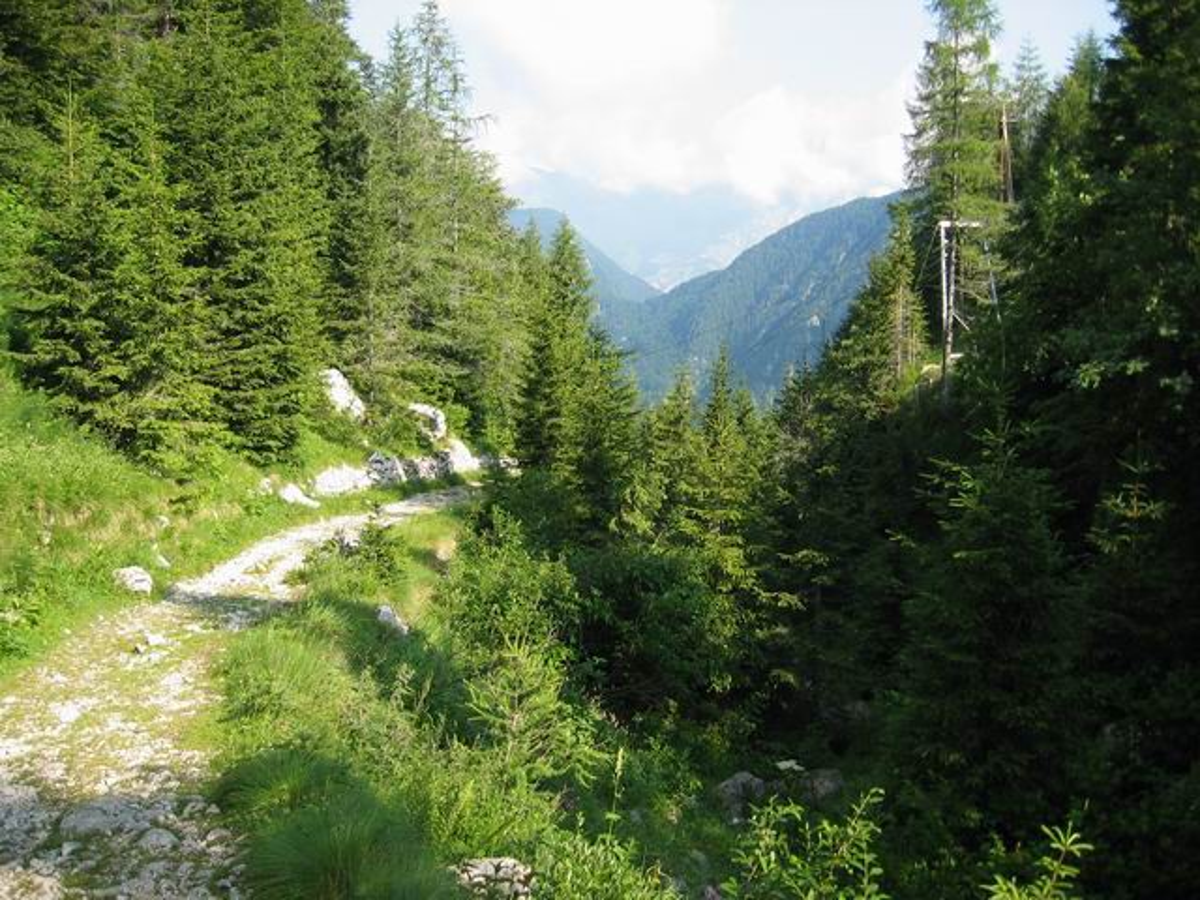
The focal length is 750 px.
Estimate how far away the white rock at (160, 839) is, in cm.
634.6
